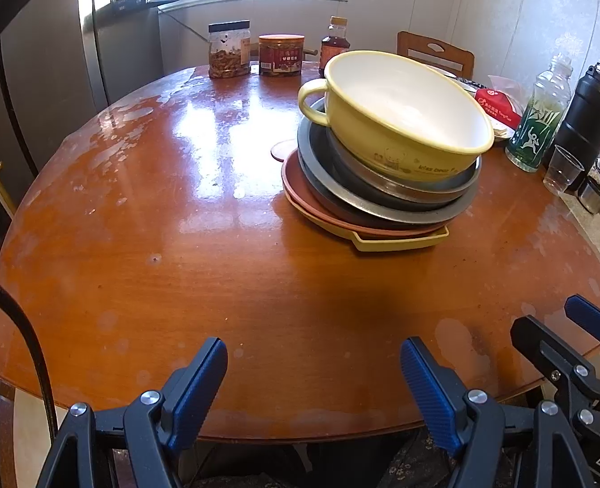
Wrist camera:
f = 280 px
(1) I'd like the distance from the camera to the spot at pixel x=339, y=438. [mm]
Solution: 118
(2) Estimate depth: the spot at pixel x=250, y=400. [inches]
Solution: 5
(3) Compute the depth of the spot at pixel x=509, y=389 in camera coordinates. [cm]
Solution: 13
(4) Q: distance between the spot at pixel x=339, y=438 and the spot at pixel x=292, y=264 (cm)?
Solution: 12
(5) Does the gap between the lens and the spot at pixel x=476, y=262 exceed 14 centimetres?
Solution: Yes
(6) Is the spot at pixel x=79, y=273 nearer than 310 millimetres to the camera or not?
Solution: Yes
